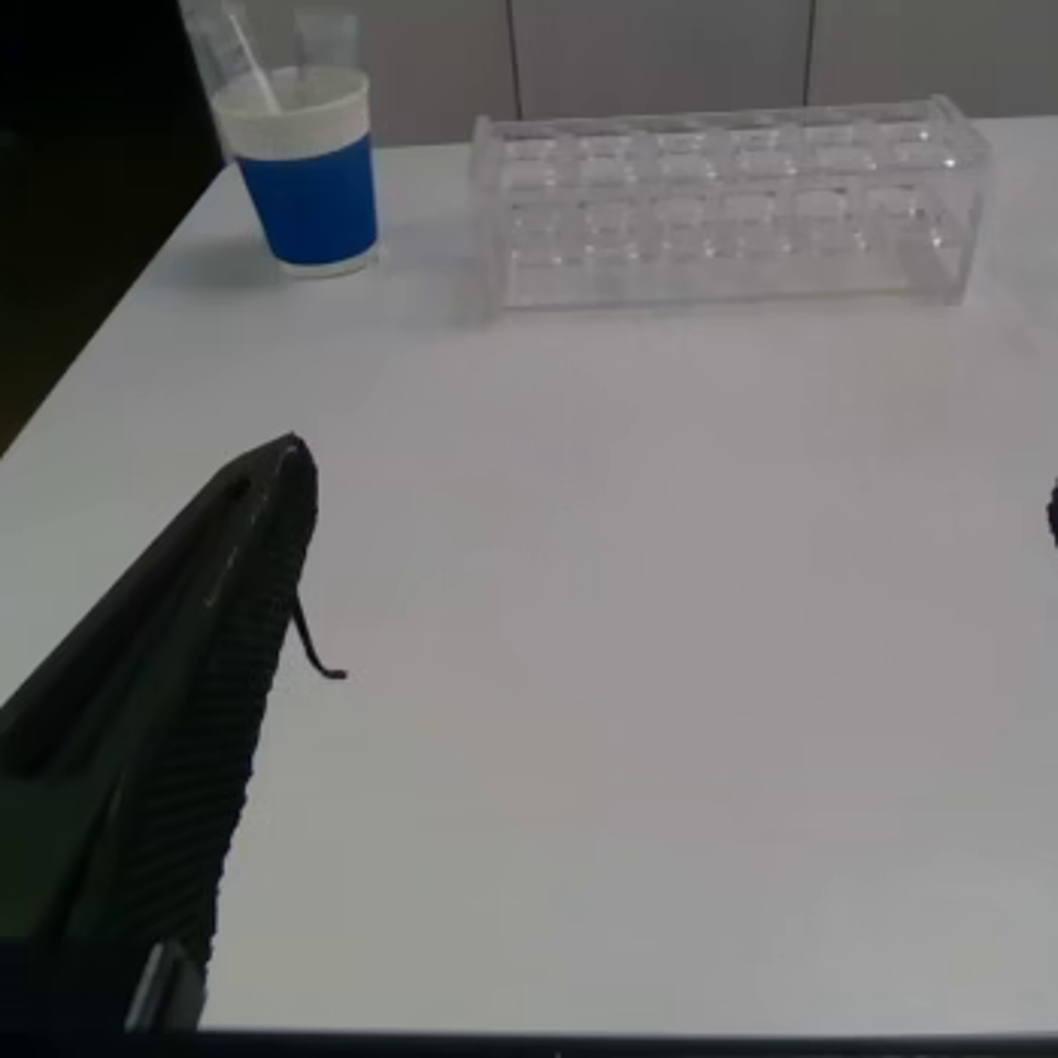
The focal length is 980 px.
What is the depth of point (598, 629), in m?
0.331
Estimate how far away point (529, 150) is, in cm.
48.6
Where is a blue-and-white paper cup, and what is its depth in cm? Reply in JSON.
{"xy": [301, 147], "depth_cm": 48.1}
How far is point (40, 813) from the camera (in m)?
0.068
